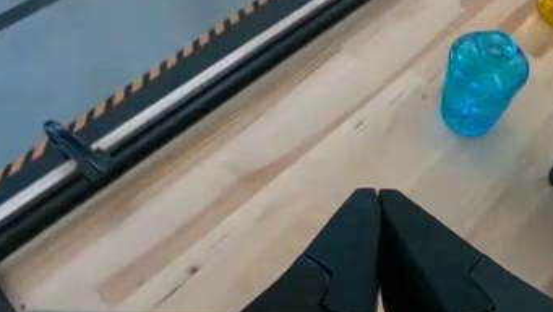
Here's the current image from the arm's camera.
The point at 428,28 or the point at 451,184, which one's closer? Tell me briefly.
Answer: The point at 451,184 is nearer the lens.
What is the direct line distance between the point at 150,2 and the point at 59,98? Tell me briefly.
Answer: Around 18.2 in.
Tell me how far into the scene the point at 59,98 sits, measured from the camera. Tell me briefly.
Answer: The camera is 64.5 in from the point at 59,98.
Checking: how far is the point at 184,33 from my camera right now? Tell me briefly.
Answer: The camera is 69.1 in from the point at 184,33.
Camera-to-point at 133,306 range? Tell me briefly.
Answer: That's 16.7 in.
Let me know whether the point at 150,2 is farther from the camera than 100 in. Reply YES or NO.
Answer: NO
